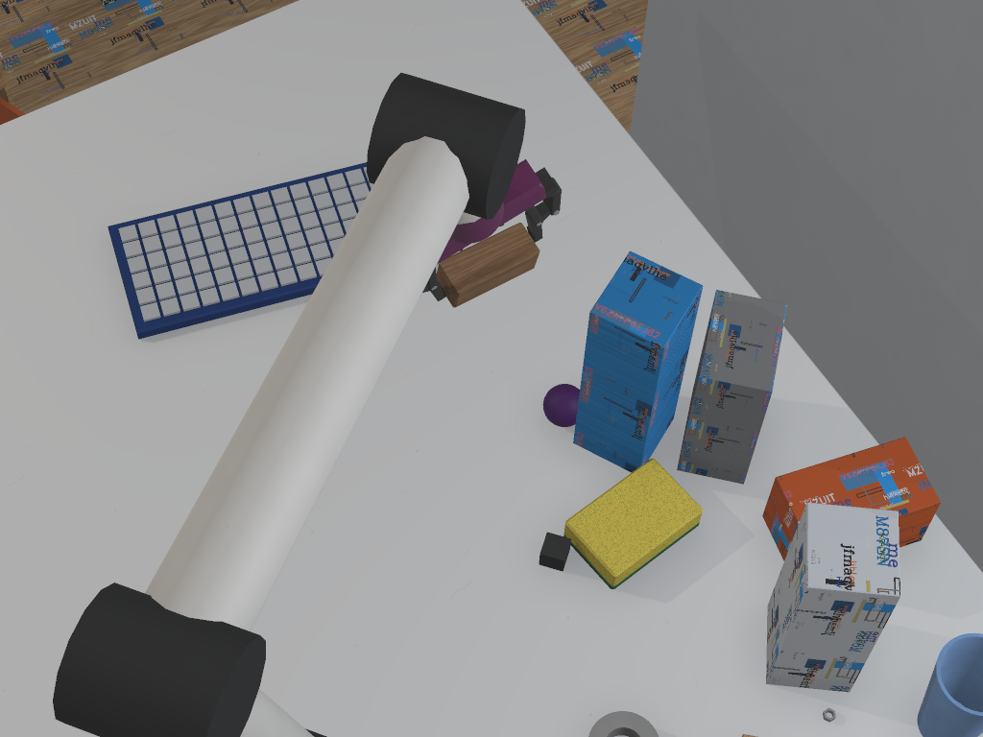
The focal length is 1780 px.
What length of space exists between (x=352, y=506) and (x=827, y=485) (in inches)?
16.45

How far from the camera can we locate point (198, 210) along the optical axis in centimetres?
173.5

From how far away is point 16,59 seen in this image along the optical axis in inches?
117.56

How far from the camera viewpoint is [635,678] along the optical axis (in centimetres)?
151.0

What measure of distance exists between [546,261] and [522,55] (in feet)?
0.868

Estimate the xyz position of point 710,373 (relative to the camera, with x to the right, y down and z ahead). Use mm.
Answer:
(182, 4, 1476)

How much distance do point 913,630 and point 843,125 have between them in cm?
67.8

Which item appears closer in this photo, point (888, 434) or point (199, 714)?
point (199, 714)

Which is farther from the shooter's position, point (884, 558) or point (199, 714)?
point (884, 558)

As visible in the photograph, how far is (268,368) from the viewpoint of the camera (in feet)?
5.456

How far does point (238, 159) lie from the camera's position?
5.872 feet

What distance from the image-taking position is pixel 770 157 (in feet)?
7.147

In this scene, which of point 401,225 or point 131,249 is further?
point 131,249

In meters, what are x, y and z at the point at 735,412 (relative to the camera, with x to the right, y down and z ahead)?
(0.207, 0.037, 1.508)

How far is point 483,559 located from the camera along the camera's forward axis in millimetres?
1565

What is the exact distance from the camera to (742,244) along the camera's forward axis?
235.0cm

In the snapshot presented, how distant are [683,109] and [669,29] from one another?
0.117 meters
